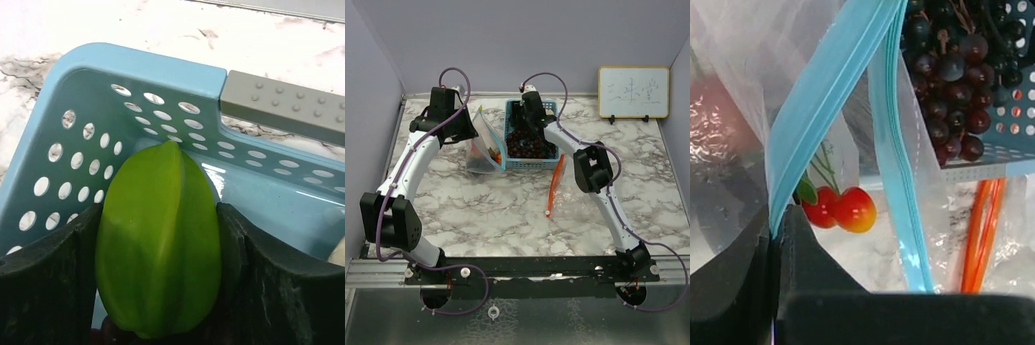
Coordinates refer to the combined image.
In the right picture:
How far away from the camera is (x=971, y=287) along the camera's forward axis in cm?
45.3

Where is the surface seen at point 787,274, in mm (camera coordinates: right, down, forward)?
(-15, 20, 87)

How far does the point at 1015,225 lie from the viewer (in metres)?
0.45

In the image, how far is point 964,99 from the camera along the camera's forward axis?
0.34m

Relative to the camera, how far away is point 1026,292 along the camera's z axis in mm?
522

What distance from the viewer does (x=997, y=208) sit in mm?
448

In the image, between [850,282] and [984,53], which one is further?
[984,53]

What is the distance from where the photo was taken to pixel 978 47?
33.6 cm

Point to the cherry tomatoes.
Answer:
[840, 208]

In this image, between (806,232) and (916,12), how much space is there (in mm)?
275

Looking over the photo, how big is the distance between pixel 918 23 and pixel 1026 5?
0.340ft

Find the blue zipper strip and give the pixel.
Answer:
(832, 81)

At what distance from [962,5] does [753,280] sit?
1.046 ft

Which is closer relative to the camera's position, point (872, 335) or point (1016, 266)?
point (872, 335)

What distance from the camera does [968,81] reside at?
0.35 meters

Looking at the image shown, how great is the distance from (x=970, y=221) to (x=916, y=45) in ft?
0.65

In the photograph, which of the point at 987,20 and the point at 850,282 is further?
the point at 987,20

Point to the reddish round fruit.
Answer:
(705,121)

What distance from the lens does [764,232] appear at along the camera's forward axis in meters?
0.11

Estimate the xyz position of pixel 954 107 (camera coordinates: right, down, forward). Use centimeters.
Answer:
(6.7, -4.9, 35.3)
